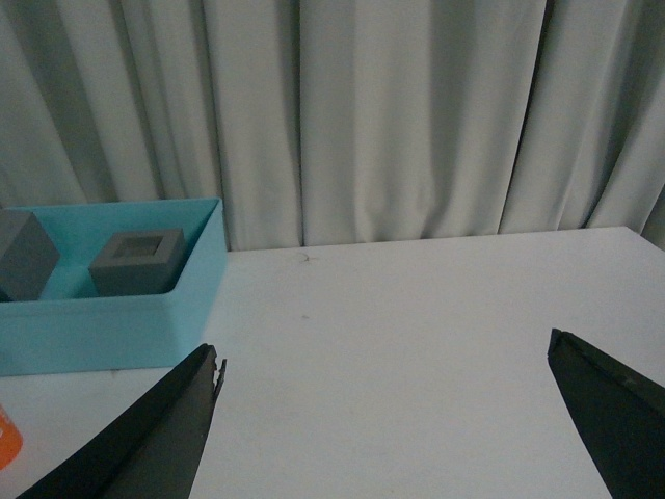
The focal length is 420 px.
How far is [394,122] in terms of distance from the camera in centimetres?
57.5

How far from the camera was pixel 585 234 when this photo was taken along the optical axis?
2.233 ft

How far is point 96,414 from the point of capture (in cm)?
40.5

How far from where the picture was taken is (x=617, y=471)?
0.264 feet

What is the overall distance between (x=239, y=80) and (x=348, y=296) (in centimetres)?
31.2

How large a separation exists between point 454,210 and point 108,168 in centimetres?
51.8

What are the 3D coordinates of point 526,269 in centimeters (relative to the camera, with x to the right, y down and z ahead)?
(28.1, 2.2, 60.0)

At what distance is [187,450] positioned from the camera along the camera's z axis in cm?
8.4

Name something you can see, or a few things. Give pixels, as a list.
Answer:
- box [105,322]

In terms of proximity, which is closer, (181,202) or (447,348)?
(447,348)

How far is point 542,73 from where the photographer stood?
1.785ft

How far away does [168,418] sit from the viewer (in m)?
0.076

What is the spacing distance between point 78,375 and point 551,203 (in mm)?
694

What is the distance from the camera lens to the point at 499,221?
0.672 m

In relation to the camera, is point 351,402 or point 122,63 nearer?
point 351,402

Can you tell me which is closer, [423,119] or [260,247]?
[423,119]

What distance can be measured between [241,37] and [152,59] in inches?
4.39

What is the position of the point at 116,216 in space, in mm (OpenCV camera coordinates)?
(-312, -55, 595)
